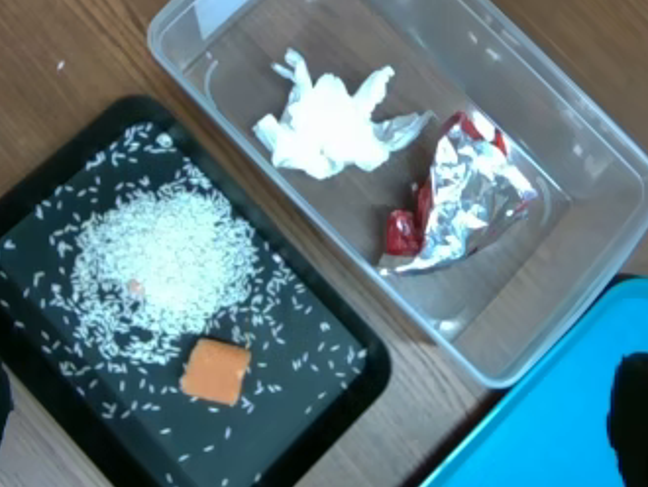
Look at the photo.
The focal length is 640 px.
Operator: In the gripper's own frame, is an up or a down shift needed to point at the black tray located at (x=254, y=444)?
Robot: It's down in the gripper's frame.
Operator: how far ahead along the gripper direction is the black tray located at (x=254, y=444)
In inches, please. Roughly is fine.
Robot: Roughly 9 in ahead of the tips.
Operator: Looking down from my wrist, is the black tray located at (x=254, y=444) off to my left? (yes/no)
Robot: Yes.
